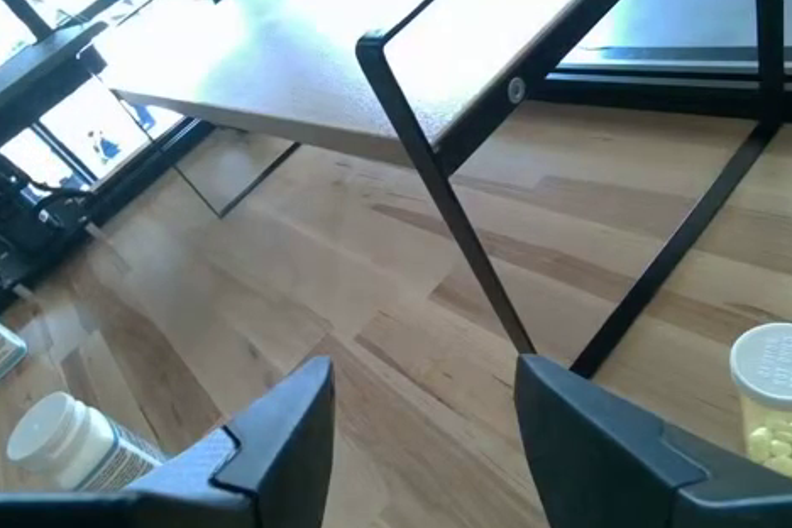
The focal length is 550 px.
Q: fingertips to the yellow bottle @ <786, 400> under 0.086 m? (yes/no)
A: no
